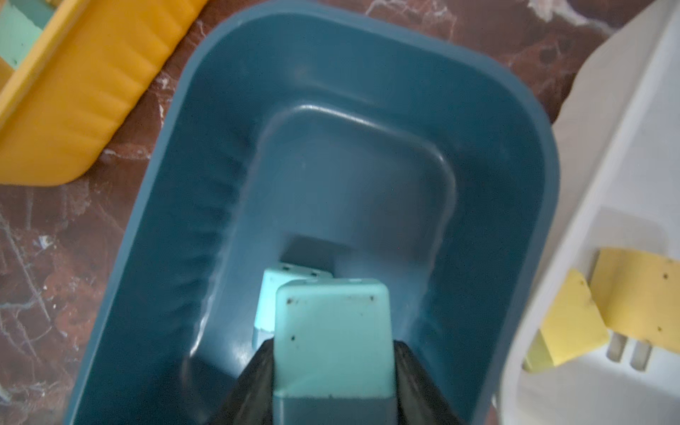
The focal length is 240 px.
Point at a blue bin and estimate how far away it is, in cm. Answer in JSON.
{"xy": [159, 220], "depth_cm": 11.6}
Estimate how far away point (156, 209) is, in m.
0.112
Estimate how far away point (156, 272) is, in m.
0.124
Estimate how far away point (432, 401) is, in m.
0.064
